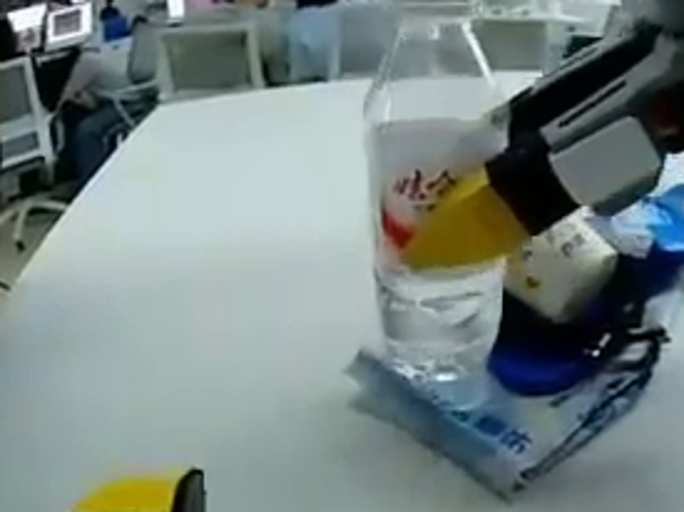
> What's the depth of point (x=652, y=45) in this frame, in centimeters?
roughly 16.9 cm
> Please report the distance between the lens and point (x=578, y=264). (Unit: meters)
roughly 0.245 m
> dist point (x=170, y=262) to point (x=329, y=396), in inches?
roughly 8.3 in
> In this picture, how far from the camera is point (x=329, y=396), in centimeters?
roughly 26.9 cm
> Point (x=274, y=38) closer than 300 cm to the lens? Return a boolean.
true
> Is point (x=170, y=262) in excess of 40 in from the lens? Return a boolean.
false
